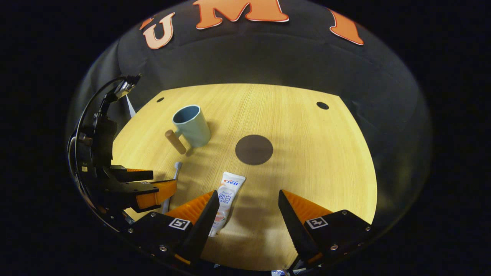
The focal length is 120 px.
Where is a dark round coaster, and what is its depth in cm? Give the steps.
Position in the image: (254, 147)
Edge pixels: (235, 149), (272, 149)
Size in pixels = 272 - 235 = 37 px
True size ≈ 8.3 cm
Depth = focal length · true size / size in pixels = 120 · 8.3 / 37 = 26.9 cm
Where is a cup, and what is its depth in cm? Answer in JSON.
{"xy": [200, 133], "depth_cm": 26.2}
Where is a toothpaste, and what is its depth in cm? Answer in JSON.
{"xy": [232, 180], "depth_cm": 22.1}
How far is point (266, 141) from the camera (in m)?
0.286
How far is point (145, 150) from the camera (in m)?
0.293
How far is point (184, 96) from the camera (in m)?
0.489
